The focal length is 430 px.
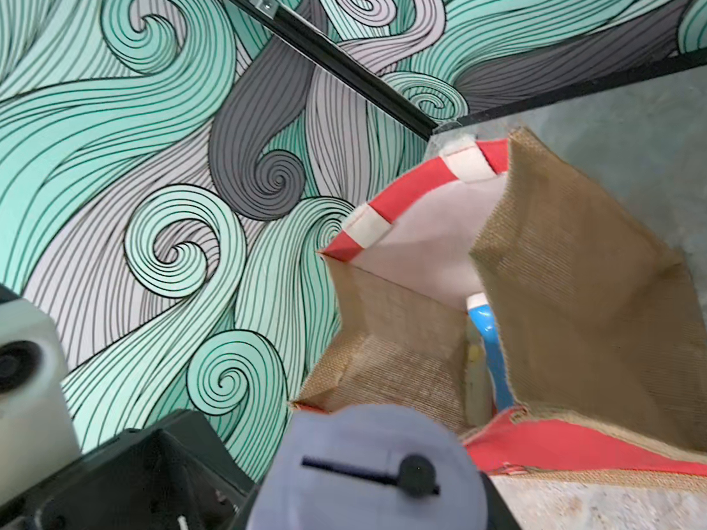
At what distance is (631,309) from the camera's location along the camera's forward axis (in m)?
0.354

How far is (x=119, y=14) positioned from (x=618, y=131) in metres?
0.660

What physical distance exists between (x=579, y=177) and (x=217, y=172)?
541mm

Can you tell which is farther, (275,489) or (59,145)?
(59,145)

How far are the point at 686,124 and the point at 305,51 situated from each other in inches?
21.43

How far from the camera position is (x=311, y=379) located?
1.266 ft

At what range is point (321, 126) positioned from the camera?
764mm

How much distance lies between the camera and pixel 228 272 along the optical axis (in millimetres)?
704

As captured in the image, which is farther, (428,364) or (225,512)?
(428,364)

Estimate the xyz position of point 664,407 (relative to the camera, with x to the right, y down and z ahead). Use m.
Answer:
(0.225, 0.095, 0.307)

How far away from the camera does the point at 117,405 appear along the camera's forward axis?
63.5 cm

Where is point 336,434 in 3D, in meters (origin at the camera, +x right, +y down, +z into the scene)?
(-0.003, 0.028, 0.078)

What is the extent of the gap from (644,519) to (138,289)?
63.9 cm

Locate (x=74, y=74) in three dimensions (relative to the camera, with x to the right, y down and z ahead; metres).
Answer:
(-0.367, -0.235, 0.572)

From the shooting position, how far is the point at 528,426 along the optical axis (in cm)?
24.7

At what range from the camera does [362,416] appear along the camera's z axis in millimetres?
80

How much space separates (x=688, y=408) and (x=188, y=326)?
0.621m

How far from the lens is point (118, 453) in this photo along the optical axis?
0.193 metres

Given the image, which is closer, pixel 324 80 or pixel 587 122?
pixel 587 122

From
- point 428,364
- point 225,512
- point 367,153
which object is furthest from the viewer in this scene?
point 367,153

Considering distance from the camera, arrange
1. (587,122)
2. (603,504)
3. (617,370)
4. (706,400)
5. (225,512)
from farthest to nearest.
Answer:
(587,122)
(603,504)
(706,400)
(617,370)
(225,512)

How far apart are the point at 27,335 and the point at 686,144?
53.8 centimetres

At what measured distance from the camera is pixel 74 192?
23.08 inches
